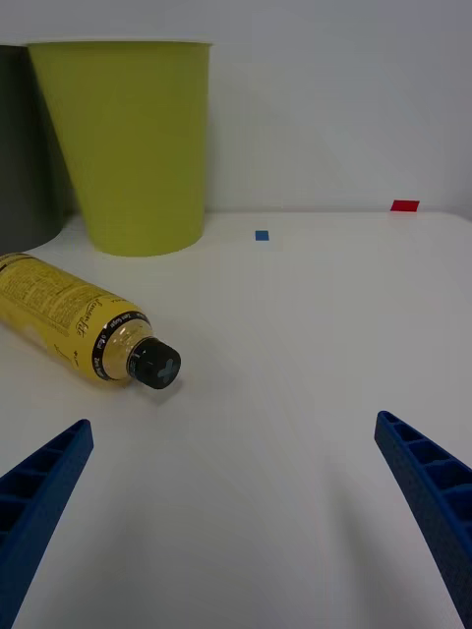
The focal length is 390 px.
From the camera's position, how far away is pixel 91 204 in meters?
0.464

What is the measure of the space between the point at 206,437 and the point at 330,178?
50.1 cm

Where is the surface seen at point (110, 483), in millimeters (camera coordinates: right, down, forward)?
(-72, 98, 227)

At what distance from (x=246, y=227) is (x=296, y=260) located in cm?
13.5

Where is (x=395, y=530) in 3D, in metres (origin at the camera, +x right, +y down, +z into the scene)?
(0.087, 0.114, 0.204)

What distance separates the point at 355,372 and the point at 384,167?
0.434 m

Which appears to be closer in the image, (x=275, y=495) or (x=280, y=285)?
(x=275, y=495)

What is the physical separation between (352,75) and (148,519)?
596mm

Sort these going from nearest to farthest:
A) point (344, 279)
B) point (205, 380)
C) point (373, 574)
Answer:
point (373, 574) → point (205, 380) → point (344, 279)

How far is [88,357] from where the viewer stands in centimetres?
26.6

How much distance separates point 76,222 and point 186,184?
0.234 m

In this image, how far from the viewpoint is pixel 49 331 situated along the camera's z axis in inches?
11.36

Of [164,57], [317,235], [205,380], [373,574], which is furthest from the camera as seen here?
[317,235]

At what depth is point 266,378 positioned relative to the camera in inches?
11.96

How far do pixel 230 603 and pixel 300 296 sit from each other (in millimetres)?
292

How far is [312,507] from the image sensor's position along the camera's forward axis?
8.45 inches

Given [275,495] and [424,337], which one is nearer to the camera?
[275,495]

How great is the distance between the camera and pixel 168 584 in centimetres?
18.2

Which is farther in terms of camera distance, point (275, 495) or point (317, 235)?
point (317, 235)

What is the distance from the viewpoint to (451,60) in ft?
1.725

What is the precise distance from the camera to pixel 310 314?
382mm

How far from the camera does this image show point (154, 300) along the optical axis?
40.4cm

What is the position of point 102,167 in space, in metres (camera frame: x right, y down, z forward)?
(-0.142, -0.165, 0.422)
